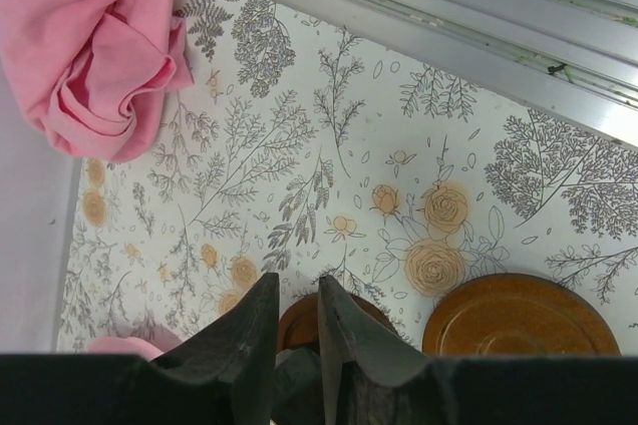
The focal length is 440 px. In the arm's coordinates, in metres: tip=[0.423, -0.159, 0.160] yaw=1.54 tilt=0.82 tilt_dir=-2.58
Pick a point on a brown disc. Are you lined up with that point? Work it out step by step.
Brown disc: pixel (510, 313)
Spot straight below the gripper: (424, 215)
Gap right in the image ≈ 0.056 m
Gap up in the image ≈ -0.053 m
Image right, in the arm's axes = (cos(yaw), sin(yaw)) = (cos(1.54), sin(1.54)) = (0.031, 1.000)
Image up, in the arm's axes = (-sin(yaw), cos(yaw)) = (-1.000, 0.031)
Move = gap right * image right + gap up * image up = 0.056 * (0.031, 1.000) + (-0.053) * (-1.000, 0.031) = (0.055, 0.054) m
Goal = tip + move = (0.423, -0.159) + (0.055, 0.054) = (0.478, -0.105) m
Length of the move = sqrt(0.055^2 + 0.054^2) = 0.077 m
Lined up (within 0.02 m)? 0.077 >= 0.02, so no
